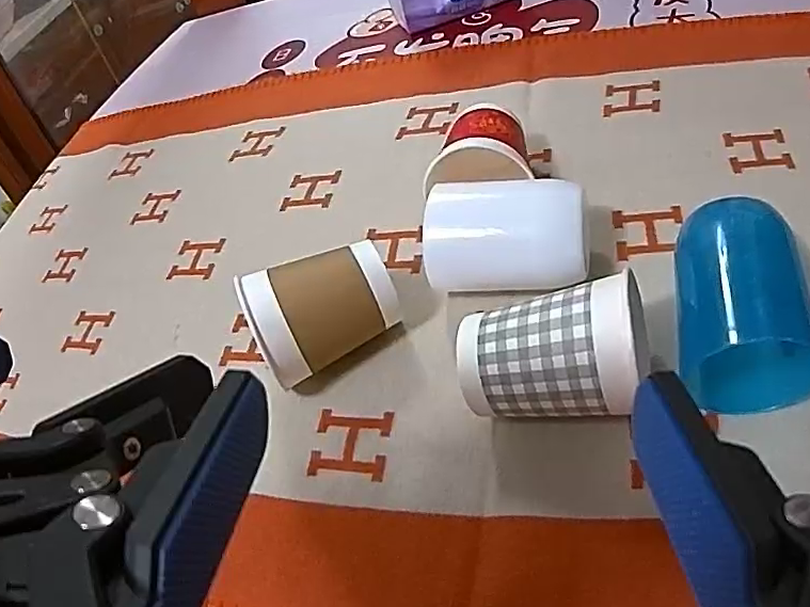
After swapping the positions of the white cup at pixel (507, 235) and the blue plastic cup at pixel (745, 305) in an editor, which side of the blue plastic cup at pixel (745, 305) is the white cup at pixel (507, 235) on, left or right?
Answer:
Right
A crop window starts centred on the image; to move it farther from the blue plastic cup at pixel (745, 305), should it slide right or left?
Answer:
Left
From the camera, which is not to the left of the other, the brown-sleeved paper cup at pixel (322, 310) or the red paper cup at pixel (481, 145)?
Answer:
The red paper cup
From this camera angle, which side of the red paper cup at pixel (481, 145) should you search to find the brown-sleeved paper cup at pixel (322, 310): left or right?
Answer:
Left
